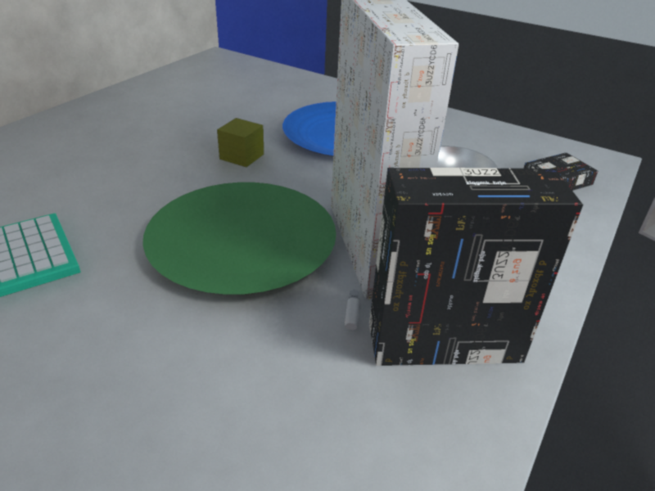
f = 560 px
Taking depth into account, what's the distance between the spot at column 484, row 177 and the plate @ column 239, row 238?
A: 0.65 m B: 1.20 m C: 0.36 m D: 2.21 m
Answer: C
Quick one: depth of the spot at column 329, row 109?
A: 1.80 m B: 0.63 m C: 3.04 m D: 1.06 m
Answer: D
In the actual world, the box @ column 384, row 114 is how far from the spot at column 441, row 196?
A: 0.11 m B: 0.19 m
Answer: A
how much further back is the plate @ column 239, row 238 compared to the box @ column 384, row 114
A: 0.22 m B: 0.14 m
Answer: A
